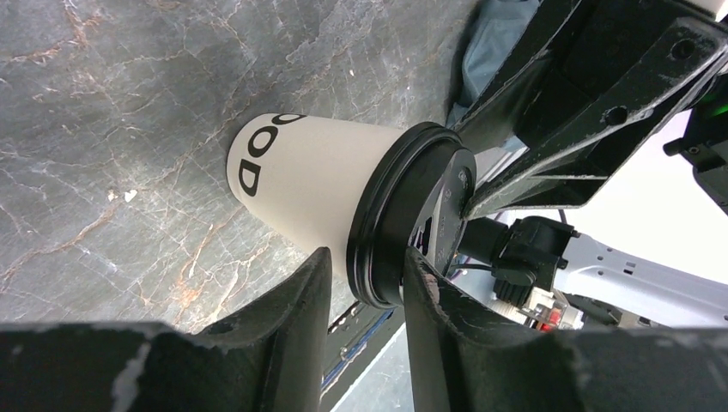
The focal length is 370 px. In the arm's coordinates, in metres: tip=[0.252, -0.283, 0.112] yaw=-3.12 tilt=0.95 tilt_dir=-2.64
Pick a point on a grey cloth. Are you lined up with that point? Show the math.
Grey cloth: pixel (509, 25)
Going straight down, the gripper lands at: (365, 253)
Error right in the picture: about 0.321 m
Error up in the picture: about 0.070 m
Picture right, in the arm's axes = (cos(yaw), sin(yaw)) = (cos(-3.12), sin(-3.12)) = (-1.000, -0.022)
Picture up, in the arm's axes = (-sin(yaw), cos(yaw)) = (0.022, -1.000)
Move = error right * picture right + error up * picture up = 0.321 * (-1.000, -0.022) + 0.070 * (0.022, -1.000) = (-0.319, -0.077) m
Target = tip + move = (0.252, -0.283) + (-0.319, -0.077) = (-0.067, -0.360) m
Distance to move = sqrt((-0.319)^2 + (-0.077)^2) = 0.328 m
Lined up (within 0.02 m)? 0.328 >= 0.02, so no
